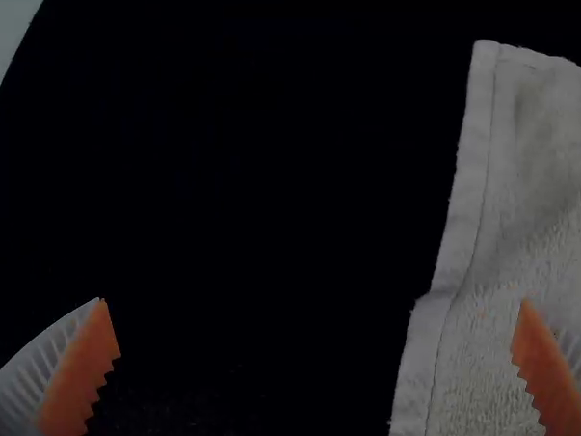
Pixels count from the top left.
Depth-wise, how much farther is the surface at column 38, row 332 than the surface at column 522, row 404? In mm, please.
58 mm
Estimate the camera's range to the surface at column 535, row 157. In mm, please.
198 mm
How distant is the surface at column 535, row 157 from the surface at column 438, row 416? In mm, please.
111 mm
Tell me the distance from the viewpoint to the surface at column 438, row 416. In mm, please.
167 mm
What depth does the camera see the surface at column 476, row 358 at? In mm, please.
169 mm
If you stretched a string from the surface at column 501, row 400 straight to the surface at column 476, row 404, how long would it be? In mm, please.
9 mm
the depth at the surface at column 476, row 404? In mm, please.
164 mm
